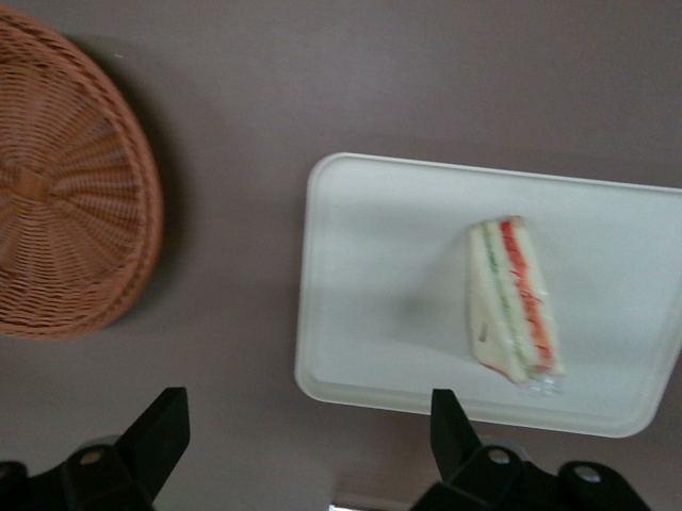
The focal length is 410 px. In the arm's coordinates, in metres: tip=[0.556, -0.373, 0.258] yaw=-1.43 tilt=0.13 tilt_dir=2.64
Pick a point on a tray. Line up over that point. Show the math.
Tray: pixel (385, 335)
Going straight down, the gripper lands at: (350, 244)
Gap right in the image: about 0.035 m
Gap up in the image: about -0.099 m
Image right, in the arm's axes = (cos(yaw), sin(yaw)) = (cos(-1.43), sin(-1.43)) = (0.140, -0.990)
Image up, in the arm's axes = (-sin(yaw), cos(yaw)) = (0.990, 0.140)
Move = gap right * image right + gap up * image up = 0.035 * (0.140, -0.990) + (-0.099) * (0.990, 0.140) = (-0.093, -0.049) m
Target = tip + move = (0.556, -0.373) + (-0.093, -0.049) = (0.463, -0.422) m
Length of the move = sqrt((-0.093)^2 + (-0.049)^2) = 0.105 m
Lined up before moving (within 0.02 m)? 0.105 >= 0.02, so no
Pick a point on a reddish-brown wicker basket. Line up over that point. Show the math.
Reddish-brown wicker basket: pixel (81, 215)
Going straight down, the gripper lands at: (350, 244)
Gap right in the image: about -0.265 m
Gap up in the image: about 0.032 m
Image right, in the arm's axes = (cos(yaw), sin(yaw)) = (cos(-1.43), sin(-1.43)) = (0.140, -0.990)
Image up, in the arm's axes = (-sin(yaw), cos(yaw)) = (0.990, 0.140)
Move = gap right * image right + gap up * image up = -0.265 * (0.140, -0.990) + 0.032 * (0.990, 0.140) = (-0.005, 0.267) m
Target = tip + move = (0.556, -0.373) + (-0.005, 0.267) = (0.551, -0.106) m
Length of the move = sqrt((-0.005)^2 + 0.267^2) = 0.267 m
Lined up before moving (within 0.02 m)? 0.267 >= 0.02, so no
